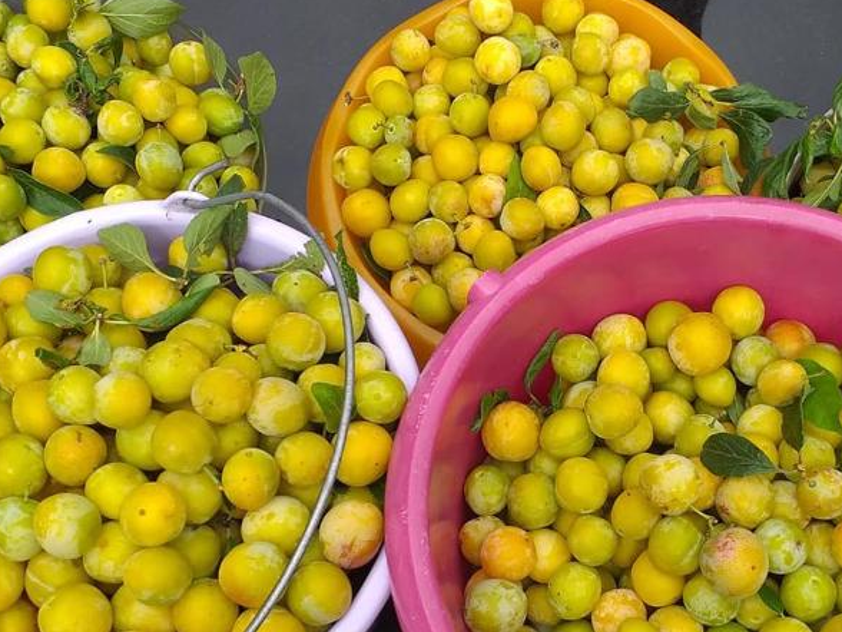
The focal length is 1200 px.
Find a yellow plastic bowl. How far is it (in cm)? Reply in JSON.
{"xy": [426, 20], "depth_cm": 74.9}
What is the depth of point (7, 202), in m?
0.624
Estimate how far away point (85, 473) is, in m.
0.541
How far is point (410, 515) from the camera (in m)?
0.517
